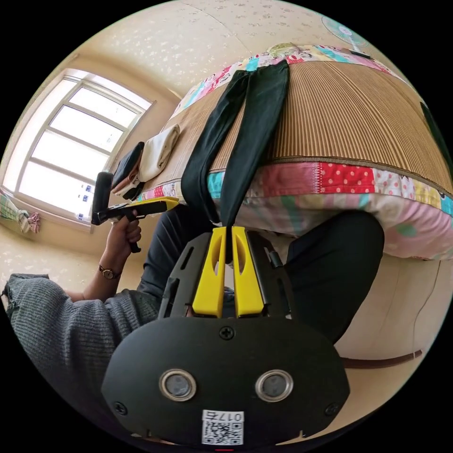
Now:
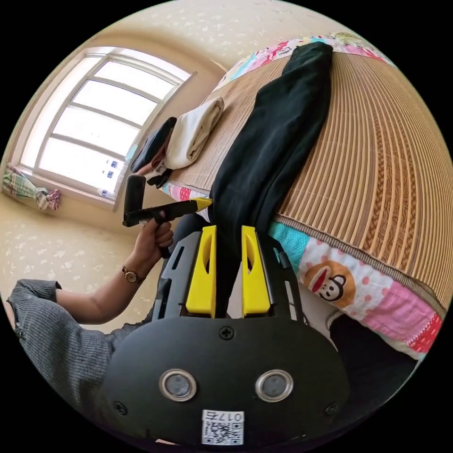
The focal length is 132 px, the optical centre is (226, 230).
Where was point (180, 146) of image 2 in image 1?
[150, 162]
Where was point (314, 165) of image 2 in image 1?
[222, 147]
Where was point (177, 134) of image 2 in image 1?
[147, 154]
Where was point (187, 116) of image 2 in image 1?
[153, 140]
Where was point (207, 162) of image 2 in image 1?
[172, 166]
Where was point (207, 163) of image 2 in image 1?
[172, 167]
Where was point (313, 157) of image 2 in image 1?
[223, 144]
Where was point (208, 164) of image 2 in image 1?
[173, 167]
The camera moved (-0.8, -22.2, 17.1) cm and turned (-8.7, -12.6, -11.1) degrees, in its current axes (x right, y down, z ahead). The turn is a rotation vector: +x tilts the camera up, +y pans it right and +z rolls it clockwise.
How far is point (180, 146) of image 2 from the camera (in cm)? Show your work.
Same point in image 1: (150, 162)
Lens distortion: too large to triangulate
Depth ≈ 52.4 cm
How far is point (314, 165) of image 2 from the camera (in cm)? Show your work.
Same point in image 1: (222, 147)
Lens distortion: too large to triangulate
Depth ≈ 16.4 cm
